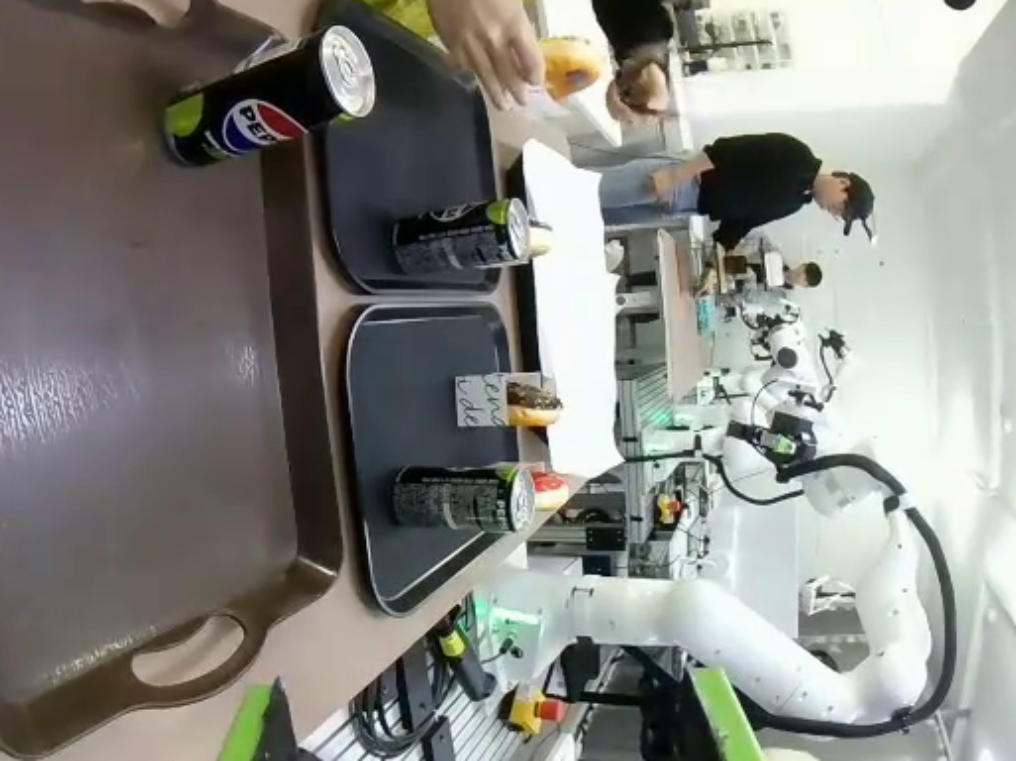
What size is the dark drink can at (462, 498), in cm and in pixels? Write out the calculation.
Real span ≈ 12.2 cm
Endpoints: (393, 498), (533, 498)
Span in pixels = 533 - 393 = 140 px
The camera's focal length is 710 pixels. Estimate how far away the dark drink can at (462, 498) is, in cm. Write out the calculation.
Depth = focal length · real span / span in pixels = 710 · 12.2 / 140 = 61.9 cm
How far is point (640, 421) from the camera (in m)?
2.86
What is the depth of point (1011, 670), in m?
2.51
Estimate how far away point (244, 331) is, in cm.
42.5
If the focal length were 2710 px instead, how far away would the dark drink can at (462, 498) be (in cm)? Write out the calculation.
Depth = focal length · real span / span in pixels = 2710 · 12.2 / 140 = 236.2 cm
